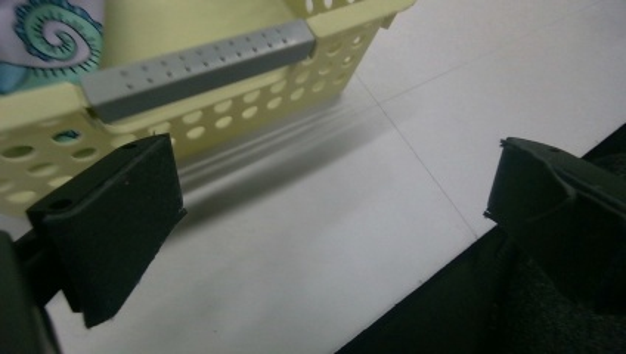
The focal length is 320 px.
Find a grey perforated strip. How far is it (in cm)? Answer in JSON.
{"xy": [200, 62], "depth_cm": 10.3}
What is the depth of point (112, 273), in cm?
6.4
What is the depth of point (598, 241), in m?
0.06
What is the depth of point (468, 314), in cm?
17.9
